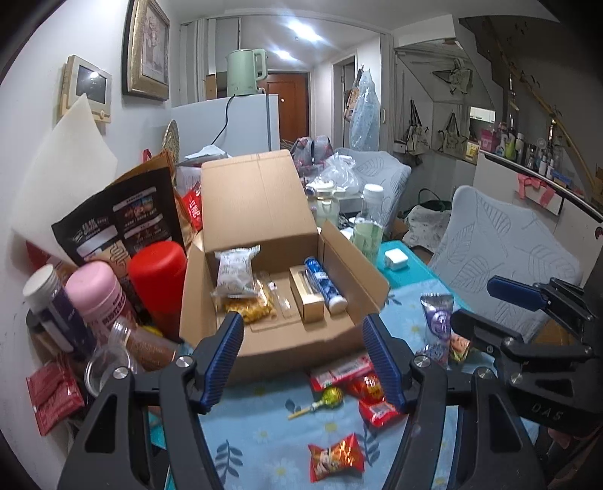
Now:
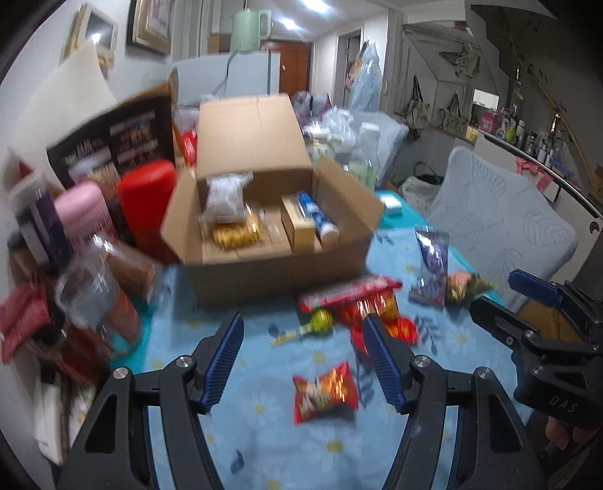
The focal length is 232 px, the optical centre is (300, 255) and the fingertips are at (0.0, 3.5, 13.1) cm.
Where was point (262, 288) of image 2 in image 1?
[277, 370]
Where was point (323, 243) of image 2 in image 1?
[332, 312]
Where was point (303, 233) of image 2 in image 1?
[312, 307]
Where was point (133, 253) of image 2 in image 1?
[153, 337]
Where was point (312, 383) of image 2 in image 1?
[325, 451]
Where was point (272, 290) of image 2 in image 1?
[286, 370]
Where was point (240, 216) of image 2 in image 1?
[250, 292]
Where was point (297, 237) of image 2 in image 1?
[307, 310]
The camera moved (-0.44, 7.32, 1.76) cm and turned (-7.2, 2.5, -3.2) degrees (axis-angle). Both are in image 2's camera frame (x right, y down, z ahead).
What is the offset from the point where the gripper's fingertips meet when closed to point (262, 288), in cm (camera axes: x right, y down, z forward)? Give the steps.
Same point in image 1: (277, 370)
Lens distortion: too large to triangulate
Estimated depth ≈ 27.6 cm
Right of the camera ≈ -4.6 cm
Down from the camera ≈ 4.1 cm
From the fingertips = (right, down, depth) - fingertips = (-4.6, 4.1, 27.6) - (0.0, 3.5, 13.1) = (-4.6, 0.6, 14.5) cm
If I closed now, would that point be between the fingertips? no
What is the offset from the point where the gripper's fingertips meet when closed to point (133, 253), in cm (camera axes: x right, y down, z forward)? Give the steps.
Same point in image 1: (153, 337)
Lens distortion: too large to triangulate
Estimated depth ≈ 24.8 cm
Right of the camera ≈ -22.0 cm
Down from the camera ≈ -0.2 cm
From the fingertips = (right, down, depth) - fingertips = (-22.0, -0.2, 24.8) - (0.0, 3.5, 13.1) = (-22.0, -3.7, 11.7) cm
If I closed now, would that point be between the fingertips? no
